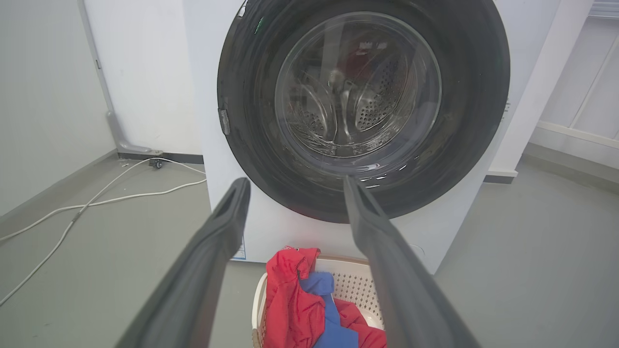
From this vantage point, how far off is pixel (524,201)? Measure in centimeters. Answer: 105.2
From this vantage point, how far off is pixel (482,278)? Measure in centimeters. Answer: 69.1
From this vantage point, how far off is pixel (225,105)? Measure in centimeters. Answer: 41.6
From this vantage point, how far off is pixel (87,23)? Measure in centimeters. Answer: 88.8
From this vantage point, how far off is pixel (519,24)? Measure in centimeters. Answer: 36.2
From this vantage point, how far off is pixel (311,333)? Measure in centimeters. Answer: 45.6
